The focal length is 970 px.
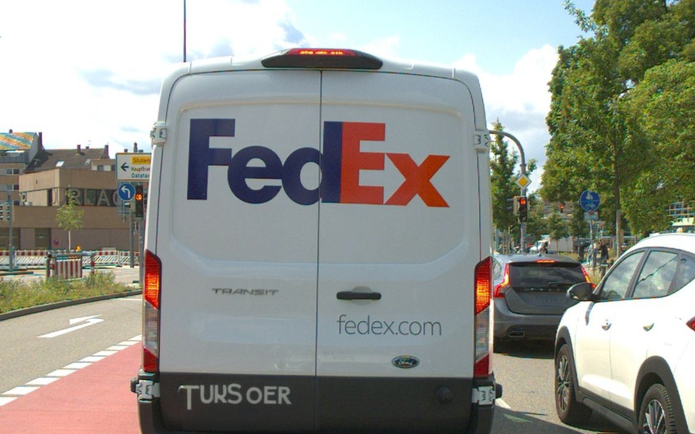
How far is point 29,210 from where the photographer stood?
77902 mm

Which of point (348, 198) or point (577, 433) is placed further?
point (577, 433)

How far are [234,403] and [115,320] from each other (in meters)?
14.7

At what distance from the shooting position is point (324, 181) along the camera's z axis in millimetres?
5191

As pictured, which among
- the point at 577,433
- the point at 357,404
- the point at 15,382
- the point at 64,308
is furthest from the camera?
the point at 64,308

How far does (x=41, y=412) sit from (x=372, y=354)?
4812 millimetres

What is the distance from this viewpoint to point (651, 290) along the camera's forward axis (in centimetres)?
719

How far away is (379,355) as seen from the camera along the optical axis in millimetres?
5082

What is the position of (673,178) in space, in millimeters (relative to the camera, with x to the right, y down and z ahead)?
(11532, -1304, 34285)

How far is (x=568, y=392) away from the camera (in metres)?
8.80

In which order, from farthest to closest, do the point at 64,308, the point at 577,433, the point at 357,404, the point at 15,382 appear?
1. the point at 64,308
2. the point at 15,382
3. the point at 577,433
4. the point at 357,404

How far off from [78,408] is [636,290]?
5126mm

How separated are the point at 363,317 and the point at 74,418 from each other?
4449 millimetres

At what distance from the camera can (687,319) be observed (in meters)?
6.00

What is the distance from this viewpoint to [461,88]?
17.5 feet

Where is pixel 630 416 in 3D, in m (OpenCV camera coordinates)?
(2.08, 1.40, 7.07)

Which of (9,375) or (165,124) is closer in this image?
(165,124)

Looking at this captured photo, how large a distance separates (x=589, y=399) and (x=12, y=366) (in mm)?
7306

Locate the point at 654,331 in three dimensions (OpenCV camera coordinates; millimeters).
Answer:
(2085, 744, 6544)

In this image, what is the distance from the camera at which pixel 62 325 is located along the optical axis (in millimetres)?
17746

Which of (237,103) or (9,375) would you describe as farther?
(9,375)

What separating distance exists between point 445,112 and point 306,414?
1.72 metres

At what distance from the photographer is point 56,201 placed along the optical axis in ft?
263
